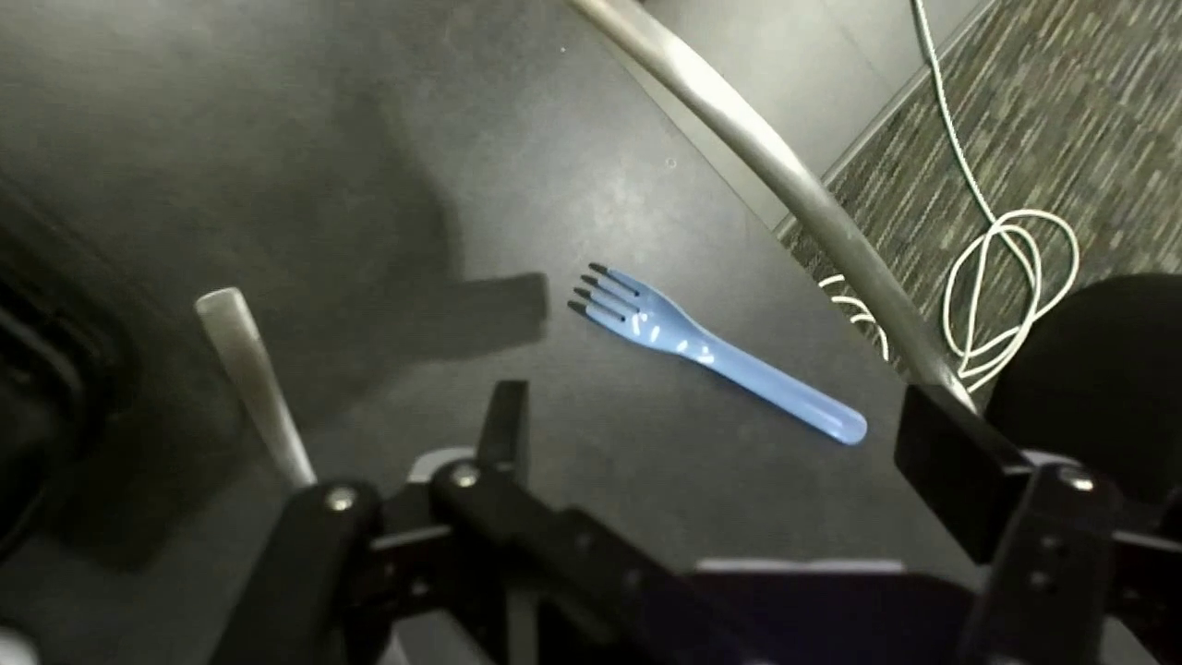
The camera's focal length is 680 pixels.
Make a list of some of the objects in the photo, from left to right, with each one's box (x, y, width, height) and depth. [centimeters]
- black plastic object: [0, 183, 135, 376]; 21.2 cm
- silver metal utensil handle: [195, 287, 122, 201]; 27.4 cm
- blue plastic fork: [569, 263, 298, 182]; 31.7 cm
- curved metal tube: [570, 0, 406, 412]; 37.7 cm
- white cable: [912, 0, 168, 393]; 140.5 cm

